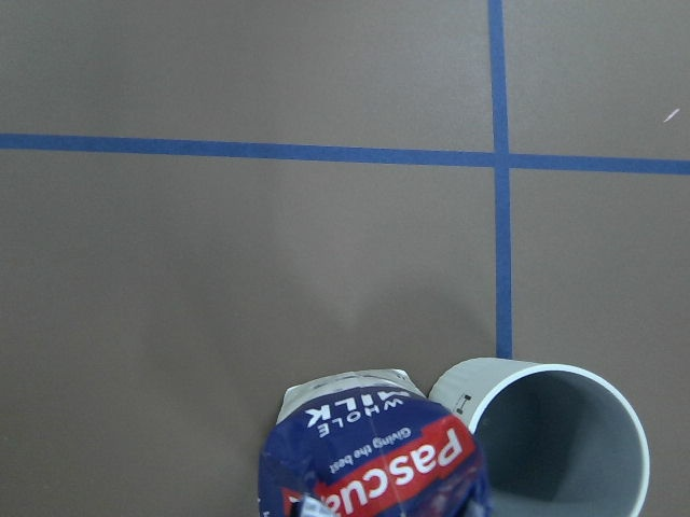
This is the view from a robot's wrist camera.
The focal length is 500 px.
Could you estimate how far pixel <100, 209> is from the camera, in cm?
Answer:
Its depth is about 30.7 cm.
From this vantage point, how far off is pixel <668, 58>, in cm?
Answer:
Its depth is about 34.2 cm.
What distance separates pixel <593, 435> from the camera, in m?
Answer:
Somewhere near 0.257 m.
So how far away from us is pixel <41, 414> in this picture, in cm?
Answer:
29.1 cm or so.
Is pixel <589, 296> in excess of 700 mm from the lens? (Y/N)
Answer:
N
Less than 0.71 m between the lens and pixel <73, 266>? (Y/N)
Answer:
Y
